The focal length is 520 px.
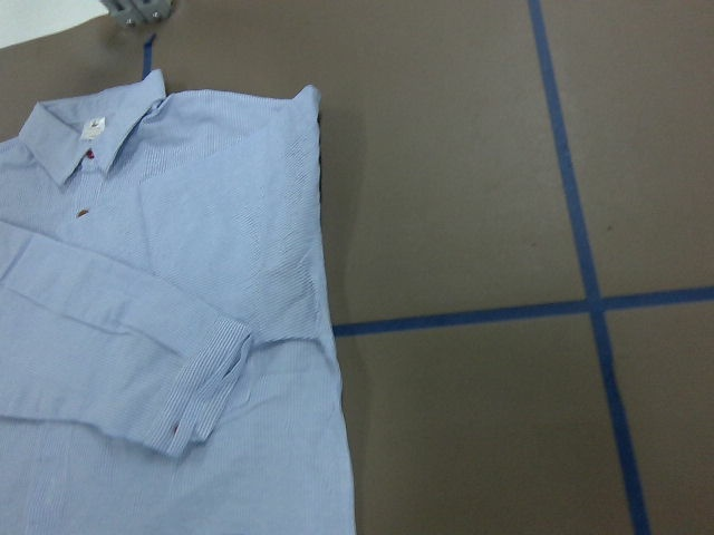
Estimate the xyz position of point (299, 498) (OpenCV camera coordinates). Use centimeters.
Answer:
(-4.3, 16.9, 37.4)

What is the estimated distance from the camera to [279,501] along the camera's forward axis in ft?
1.239

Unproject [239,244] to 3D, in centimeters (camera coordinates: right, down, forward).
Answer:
(-10.6, -1.9, 46.0)

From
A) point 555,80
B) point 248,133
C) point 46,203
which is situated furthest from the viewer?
point 46,203

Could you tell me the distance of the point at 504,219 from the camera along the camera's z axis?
40.3cm

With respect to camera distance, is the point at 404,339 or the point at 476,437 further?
the point at 404,339

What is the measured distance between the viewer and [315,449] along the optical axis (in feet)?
1.255

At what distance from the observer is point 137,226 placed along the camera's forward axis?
1.613 feet

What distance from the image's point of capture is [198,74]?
538mm

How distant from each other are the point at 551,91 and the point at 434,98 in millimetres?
97

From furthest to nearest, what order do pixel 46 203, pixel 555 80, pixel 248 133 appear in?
pixel 46 203
pixel 248 133
pixel 555 80

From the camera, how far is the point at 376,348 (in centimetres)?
39.8

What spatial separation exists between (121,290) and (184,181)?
118 millimetres

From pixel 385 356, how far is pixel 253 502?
0.145 metres

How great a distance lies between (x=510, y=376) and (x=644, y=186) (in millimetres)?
174

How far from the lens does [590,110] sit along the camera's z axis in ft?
1.356

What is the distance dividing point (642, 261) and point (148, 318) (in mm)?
396

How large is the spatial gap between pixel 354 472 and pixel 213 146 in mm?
327

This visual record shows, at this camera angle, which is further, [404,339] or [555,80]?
[555,80]

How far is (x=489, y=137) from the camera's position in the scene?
0.429m

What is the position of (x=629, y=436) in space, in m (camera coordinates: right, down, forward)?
(0.177, 0.111, 0.335)

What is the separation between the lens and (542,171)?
40.8 centimetres

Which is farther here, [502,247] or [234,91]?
[234,91]
